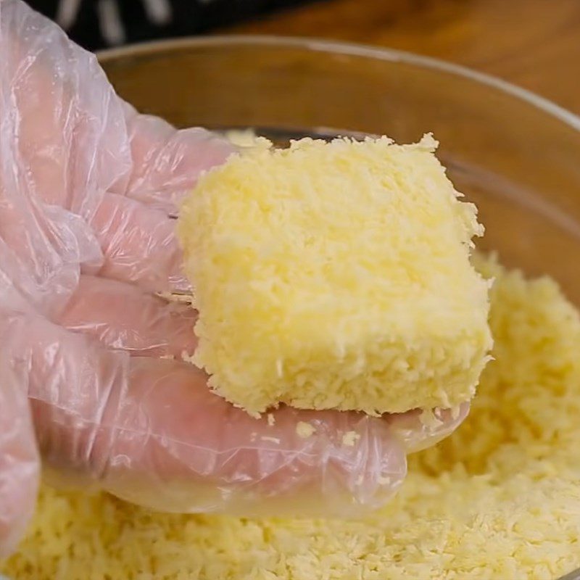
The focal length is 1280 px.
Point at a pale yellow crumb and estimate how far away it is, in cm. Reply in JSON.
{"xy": [337, 278], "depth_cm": 22.9}
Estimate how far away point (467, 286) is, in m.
0.234
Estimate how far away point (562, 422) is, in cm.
29.2
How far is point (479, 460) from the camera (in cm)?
29.2
